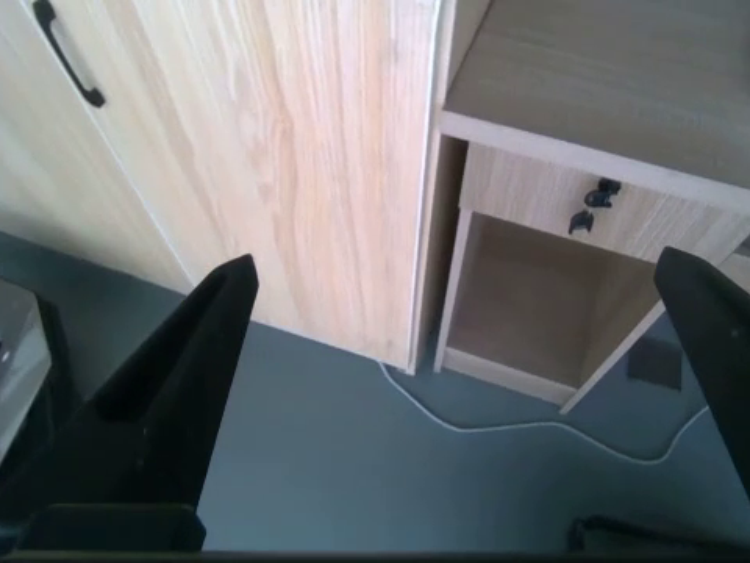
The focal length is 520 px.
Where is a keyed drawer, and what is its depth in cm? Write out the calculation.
Location: (522, 190)
Edges: (464, 172), (724, 247)
Span in the image = √((724 - 464)² + (247 - 172)²) = 271 px
Actual span ≈ 28.6 cm
Depth = focal length · actual span / span in the image = 520 · 28.6 / 271 = 54.9 cm
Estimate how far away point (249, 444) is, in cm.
100.6
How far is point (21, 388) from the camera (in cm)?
80.7
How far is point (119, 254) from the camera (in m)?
0.978
